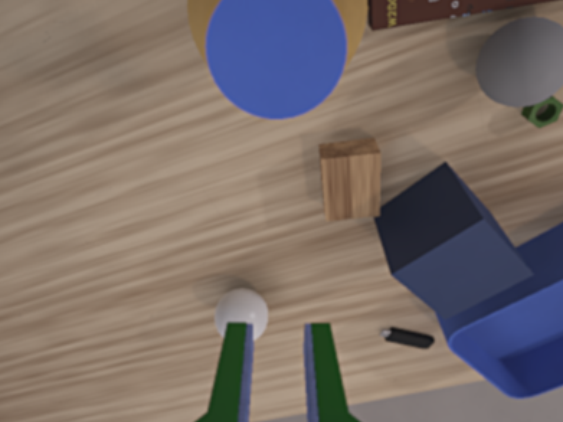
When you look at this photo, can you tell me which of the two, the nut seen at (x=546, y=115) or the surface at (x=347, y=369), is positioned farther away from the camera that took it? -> My answer is the surface at (x=347, y=369).
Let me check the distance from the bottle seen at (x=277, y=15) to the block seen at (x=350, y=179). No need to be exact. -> Just about 15 cm.
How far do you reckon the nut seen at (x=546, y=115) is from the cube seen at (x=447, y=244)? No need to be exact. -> They're about 9 cm apart.
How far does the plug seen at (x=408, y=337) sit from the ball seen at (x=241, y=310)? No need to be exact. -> ~15 cm
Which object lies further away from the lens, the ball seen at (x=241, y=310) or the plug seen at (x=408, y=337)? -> The plug sits farther back.
